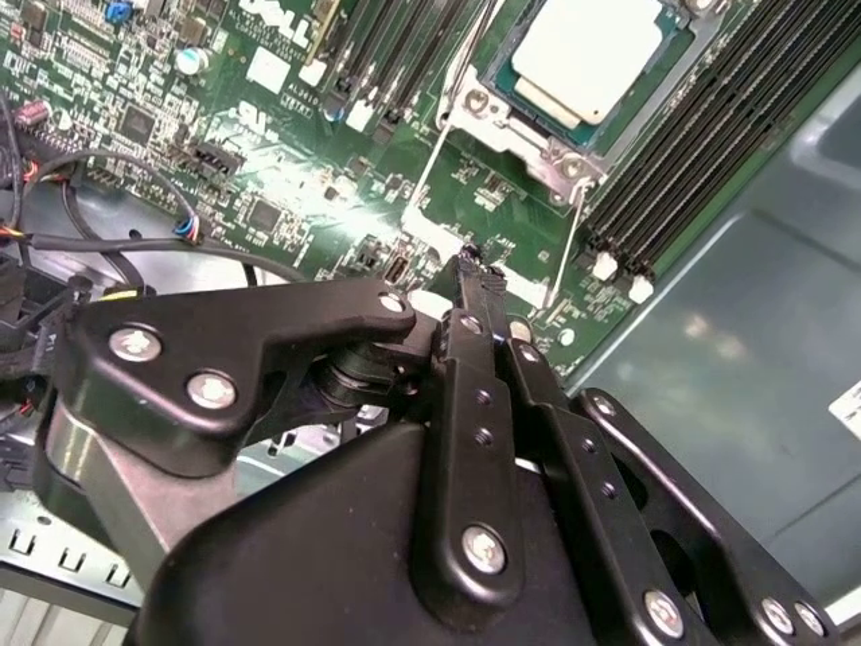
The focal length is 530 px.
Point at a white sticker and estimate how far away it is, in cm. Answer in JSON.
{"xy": [267, 70], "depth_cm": 19.9}
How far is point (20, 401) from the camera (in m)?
0.18
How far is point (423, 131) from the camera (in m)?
0.21
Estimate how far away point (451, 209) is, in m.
0.23
